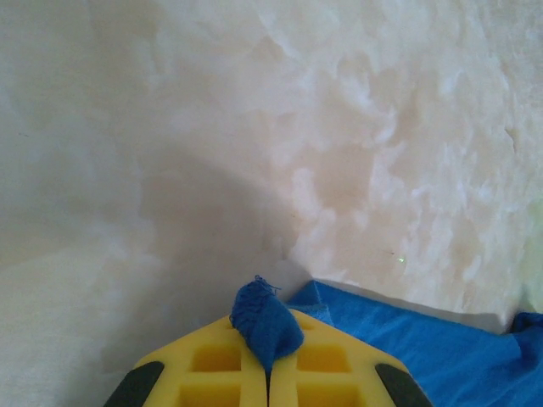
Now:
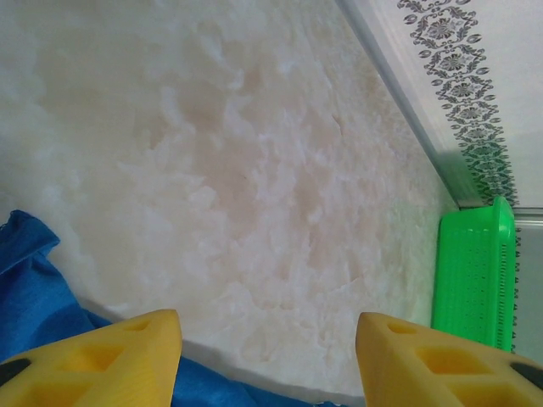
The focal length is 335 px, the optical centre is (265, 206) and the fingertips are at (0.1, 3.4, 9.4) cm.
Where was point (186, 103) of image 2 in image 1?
[324, 183]
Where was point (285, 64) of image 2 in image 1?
[450, 78]
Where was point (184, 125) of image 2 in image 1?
[322, 213]
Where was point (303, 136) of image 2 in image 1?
[466, 172]
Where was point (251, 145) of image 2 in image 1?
[402, 208]
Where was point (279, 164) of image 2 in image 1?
[434, 220]
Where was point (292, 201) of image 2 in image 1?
[446, 261]
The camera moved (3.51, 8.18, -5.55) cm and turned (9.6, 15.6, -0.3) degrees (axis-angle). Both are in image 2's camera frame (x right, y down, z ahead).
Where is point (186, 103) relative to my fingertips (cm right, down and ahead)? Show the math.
Same point in image 1: (324, 183)
Lens distortion: small
Corrected for the turn = (324, 183) rotated by (-9.6, -15.6, 0.3) degrees = (232, 240)
Parallax in y = 240 − 103 = 137 px
Pixels from centre = 240 − 206 = 34 px
Depth = (focal length × move down − pixels from centre × move ahead) ÷ parallax = (335 × 8.18 − 34 × (-5.55)) ÷ 137 = (2740.3 − (-188.7)) ÷ 137 = 2929 ÷ 137 = 21.4 cm
Right of the camera = (x − centre x) × depth ÷ focal length = (186 − 265) × 21.4 ÷ 335 = -5.0 cm
Down from the camera = (y − centre y) × depth ÷ focal length = (103 − 206) × 21.4 ÷ 335 = -6.6 cm
From the fingertips = (right, down, depth) − fingertips = (-5.0, -6.6, 21.4) − (0.1, 3.4, 9.4) = (-5.1, -10.0, 12.0) cm
Between the fingers? no
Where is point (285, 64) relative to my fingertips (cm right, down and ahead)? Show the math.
Same point in image 1: (450, 78)
Lens distortion: small
Corrected for the turn = (450, 78) rotated by (-9.6, -15.6, 0.3) degrees = (339, 149)
Parallax in y = 149 − 64 = 85 px
Pixels from centre = 149 − 206 = -57 px
Depth = (focal length × move down − pixels from centre × move ahead) ÷ parallax = (335 × 8.18 − (-57) × (-5.55)) ÷ 85 = (2740.3 − 316.35) ÷ 85 = 2423.95 ÷ 85 = 28.5 cm
Right of the camera = (x − centre x) × depth ÷ focal length = (285 − 265) × 28.5 ÷ 335 = 1.7 cm
Down from the camera = (y − centre y) × depth ÷ focal length = (64 − 206) × 28.5 ÷ 335 = -12.1 cm
From the fingertips = (right, down, depth) − fingertips = (1.7, -12.1, 28.5) − (0.1, 3.4, 9.4) = (1.6, -15.5, 19.1) cm
Between the fingers? no
